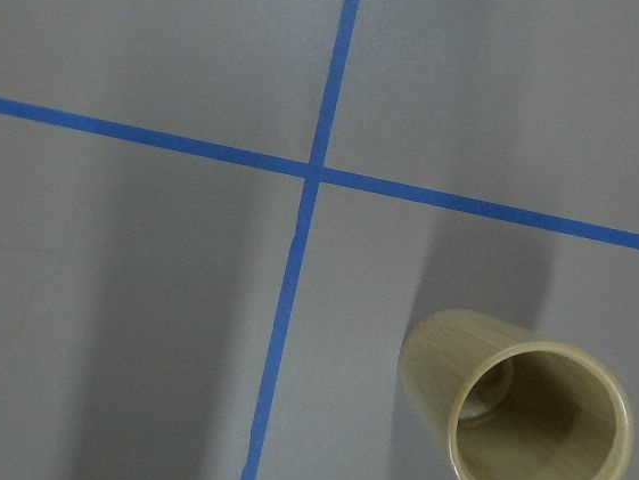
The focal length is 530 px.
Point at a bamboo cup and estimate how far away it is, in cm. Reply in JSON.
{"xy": [529, 417], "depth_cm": 30.9}
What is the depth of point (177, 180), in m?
0.35
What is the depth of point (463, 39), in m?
0.35
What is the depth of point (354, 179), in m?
0.35
